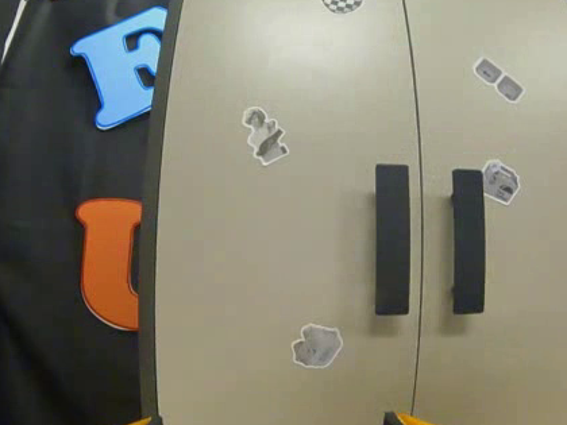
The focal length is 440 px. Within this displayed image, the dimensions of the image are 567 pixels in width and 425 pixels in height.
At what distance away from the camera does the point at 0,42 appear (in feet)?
2.490

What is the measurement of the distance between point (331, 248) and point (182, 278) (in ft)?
0.432

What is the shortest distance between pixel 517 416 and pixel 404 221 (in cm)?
26.5

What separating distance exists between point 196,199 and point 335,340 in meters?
0.185

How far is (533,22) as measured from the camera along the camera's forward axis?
401mm

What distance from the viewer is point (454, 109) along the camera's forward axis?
0.385m

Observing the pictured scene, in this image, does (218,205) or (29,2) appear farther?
(29,2)

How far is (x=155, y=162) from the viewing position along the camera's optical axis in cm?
37.3

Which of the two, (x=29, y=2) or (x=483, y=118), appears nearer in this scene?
(x=483, y=118)

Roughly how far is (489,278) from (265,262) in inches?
8.20

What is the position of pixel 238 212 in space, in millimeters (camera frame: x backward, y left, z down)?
(-369, 39, 0)

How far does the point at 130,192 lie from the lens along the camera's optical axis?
2.723 ft

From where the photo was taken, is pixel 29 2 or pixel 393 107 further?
pixel 29 2

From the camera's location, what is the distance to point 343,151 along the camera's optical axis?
0.377 meters

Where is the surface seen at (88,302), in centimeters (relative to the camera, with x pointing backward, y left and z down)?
(-79.0, 39.4, 20.2)

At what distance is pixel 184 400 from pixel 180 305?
0.100 m

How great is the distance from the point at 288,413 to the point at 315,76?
0.352 meters

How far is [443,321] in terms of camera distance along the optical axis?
359 millimetres

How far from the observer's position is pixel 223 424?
1.133 feet

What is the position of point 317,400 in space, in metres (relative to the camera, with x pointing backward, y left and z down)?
(-0.349, -0.031, 0.189)

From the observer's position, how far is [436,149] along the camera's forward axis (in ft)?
1.245
